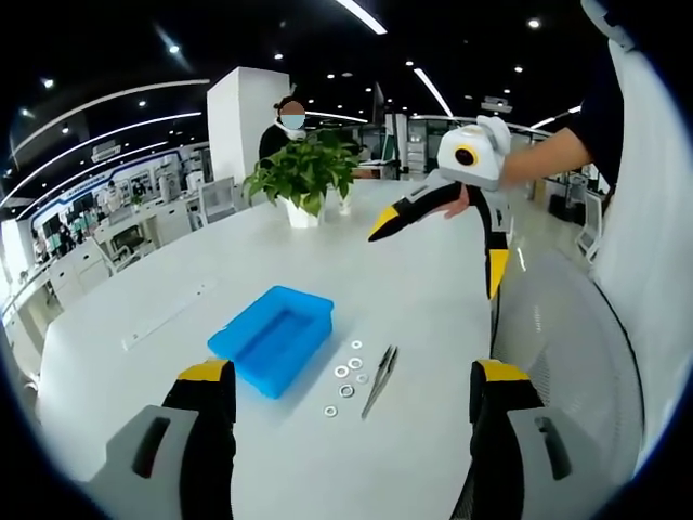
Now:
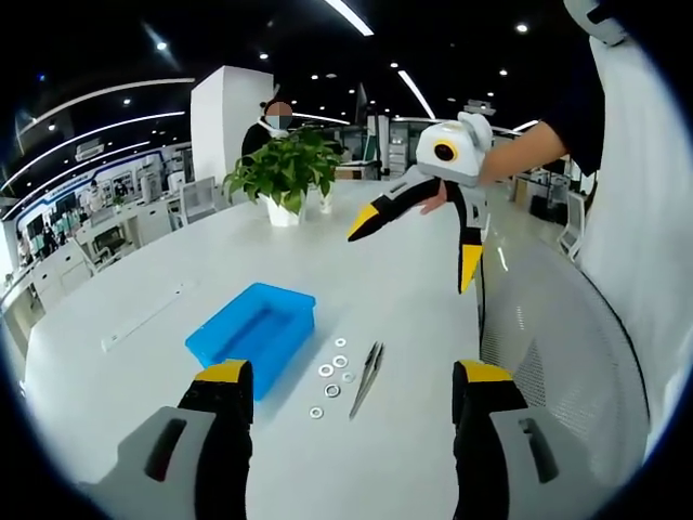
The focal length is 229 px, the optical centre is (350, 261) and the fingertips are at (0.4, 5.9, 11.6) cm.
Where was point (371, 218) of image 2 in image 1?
[392, 219]
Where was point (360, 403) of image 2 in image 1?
[372, 403]
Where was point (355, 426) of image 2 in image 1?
[368, 425]
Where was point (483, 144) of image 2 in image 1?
[502, 147]
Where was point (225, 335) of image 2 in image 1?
[246, 336]
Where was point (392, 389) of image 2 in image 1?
[406, 390]
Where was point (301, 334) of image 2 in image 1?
[319, 336]
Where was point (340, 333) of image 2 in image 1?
[357, 335]
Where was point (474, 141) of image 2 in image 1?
[494, 145]
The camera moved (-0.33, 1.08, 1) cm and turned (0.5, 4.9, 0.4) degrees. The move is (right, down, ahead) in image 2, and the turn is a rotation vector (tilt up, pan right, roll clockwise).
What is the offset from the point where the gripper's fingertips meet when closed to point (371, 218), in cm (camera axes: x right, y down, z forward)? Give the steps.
In image 1: (392, 219)
Lens distortion: small
Without the rotation = (392, 219) rotated by (-0.5, -4.9, -0.4) degrees = (372, 221)
Disparity in y = 221 − 218 = 3 px, too small to triangulate
Depth by eye ≈ 26.2 cm
Right of the camera = (x − centre x) × depth ÷ focal length = (371 − 350) × 26.2 ÷ 229 = 2.4 cm
Down from the camera = (y − centre y) × depth ÷ focal length = (218 − 261) × 26.2 ÷ 229 = -4.9 cm
Offset = (right, down, depth) − fingertips = (2.4, -4.9, 26.2) − (0.4, 5.9, 11.6) = (2.0, -10.8, 14.6) cm
If I closed now, would that point be between the fingertips? no
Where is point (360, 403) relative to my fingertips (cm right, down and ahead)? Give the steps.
In image 1: (372, 403)
Lens distortion: too large to triangulate
Depth by eye ≈ 22.3 cm
Right of the camera ≈ 1.1 cm
Down from the camera ≈ 16.1 cm
Offset = (right, down, depth) − fingertips = (1.1, 16.1, 22.3) − (0.4, 5.9, 11.6) = (0.7, 10.2, 10.7) cm
If I closed now, would that point be between the fingertips? no
